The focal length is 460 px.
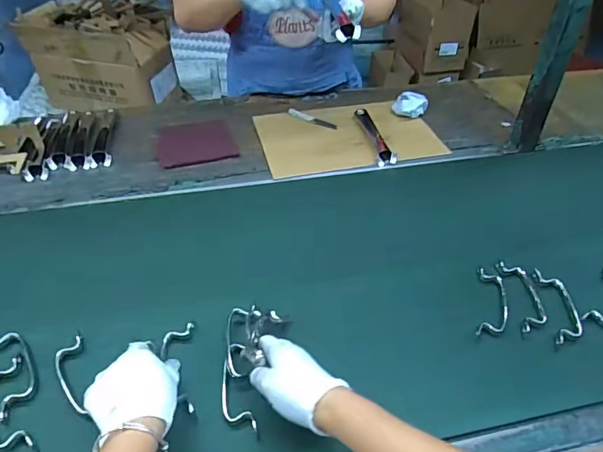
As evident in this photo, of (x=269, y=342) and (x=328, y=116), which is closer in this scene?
(x=269, y=342)

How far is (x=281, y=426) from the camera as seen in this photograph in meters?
0.497

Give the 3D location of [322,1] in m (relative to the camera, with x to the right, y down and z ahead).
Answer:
(0.045, -0.473, 0.960)

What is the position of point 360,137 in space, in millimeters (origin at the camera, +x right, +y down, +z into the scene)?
(126, -189, 966)

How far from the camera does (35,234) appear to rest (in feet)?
2.789

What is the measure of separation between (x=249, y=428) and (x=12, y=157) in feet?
2.308

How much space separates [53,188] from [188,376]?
452mm

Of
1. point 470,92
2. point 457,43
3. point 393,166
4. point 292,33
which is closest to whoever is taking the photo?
point 393,166

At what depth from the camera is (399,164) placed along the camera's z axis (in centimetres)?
89.4

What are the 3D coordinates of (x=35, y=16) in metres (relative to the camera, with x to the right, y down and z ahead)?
(-0.600, -0.475, 1.061)

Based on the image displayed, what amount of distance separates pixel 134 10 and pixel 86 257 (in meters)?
0.594

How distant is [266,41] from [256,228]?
16.63 inches

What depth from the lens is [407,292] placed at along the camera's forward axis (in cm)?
86.3

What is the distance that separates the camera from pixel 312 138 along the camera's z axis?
0.972 metres

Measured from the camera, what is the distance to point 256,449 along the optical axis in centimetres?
49.3

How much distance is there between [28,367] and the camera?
0.557m

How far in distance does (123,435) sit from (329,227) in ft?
2.089

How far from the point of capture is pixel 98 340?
3.003 feet

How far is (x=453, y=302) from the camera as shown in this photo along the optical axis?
78.6cm

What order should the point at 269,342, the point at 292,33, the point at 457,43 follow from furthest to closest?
the point at 457,43 → the point at 292,33 → the point at 269,342

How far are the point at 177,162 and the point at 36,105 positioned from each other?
62.8 cm

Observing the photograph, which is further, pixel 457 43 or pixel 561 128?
pixel 457 43

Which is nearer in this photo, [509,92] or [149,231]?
[149,231]
